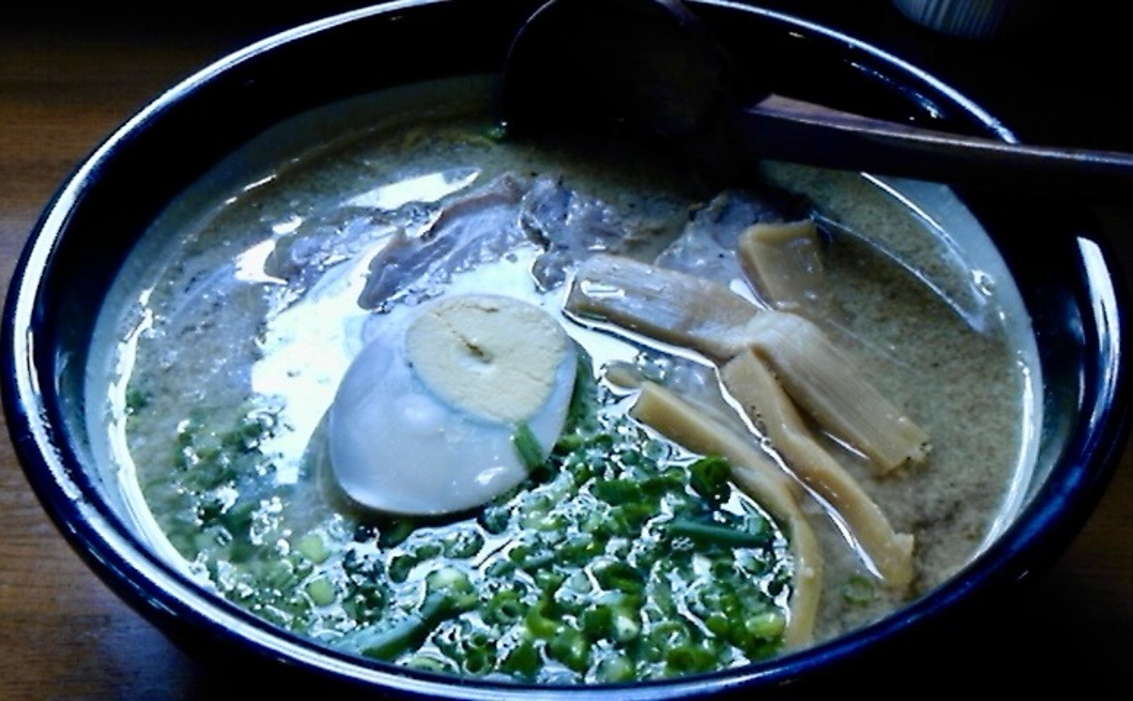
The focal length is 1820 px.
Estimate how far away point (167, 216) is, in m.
0.373
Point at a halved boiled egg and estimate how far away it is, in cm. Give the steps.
Location: (450, 403)
Opposite edges: (339, 482), (558, 324)
Apparent span = √((558 - 339)² + (482 - 324)²) = 270 px
True span ≈ 4.9 cm
Depth = focal length × true span / apparent span = 1820 × 4.9 / 270 = 33.0 cm
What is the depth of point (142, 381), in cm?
34.7
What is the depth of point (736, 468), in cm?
32.8
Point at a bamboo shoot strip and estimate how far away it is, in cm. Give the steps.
Location: (743, 330)
Opposite edges: (586, 263), (927, 441)
Apparent span = √((927 - 586)² + (441 - 263)²) = 385 px
True span ≈ 7.4 cm
Depth = focal length × true span / apparent span = 1820 × 7.4 / 385 = 35.0 cm
